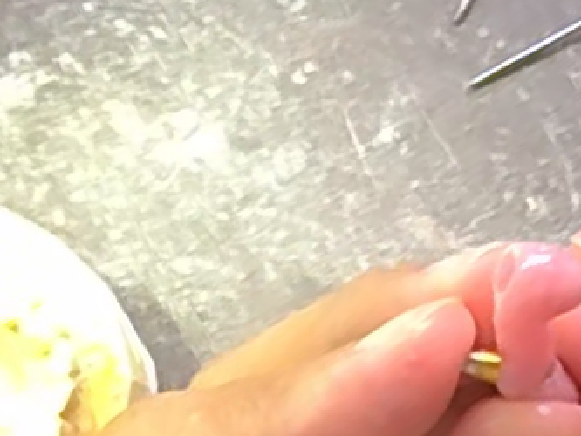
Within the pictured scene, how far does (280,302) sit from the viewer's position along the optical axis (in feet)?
0.643

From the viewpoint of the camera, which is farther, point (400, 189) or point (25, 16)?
point (25, 16)

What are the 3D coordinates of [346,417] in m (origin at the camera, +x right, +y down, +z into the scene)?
(0.006, 0.020, 0.108)

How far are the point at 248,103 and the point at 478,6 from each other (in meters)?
0.051

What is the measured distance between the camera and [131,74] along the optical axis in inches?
8.40

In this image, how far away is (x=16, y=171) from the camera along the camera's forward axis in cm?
21.2

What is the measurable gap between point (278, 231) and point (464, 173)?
37 millimetres

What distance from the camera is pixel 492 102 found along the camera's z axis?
199 millimetres

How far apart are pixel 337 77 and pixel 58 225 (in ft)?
0.198

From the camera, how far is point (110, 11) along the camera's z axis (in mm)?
218

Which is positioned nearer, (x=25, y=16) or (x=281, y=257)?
(x=281, y=257)

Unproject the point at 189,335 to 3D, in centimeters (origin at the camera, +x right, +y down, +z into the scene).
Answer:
(-1.8, 2.1, 19.7)

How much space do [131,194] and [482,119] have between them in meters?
0.069

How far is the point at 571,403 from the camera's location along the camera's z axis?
11.2cm

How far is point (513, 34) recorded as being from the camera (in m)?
0.202

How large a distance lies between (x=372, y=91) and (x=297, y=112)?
0.61 inches

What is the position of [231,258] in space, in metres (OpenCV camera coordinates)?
(-0.011, 0.008, 0.200)

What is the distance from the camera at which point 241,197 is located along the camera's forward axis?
0.203m

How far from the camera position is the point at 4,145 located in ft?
0.701

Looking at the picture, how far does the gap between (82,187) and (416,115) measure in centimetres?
6.6
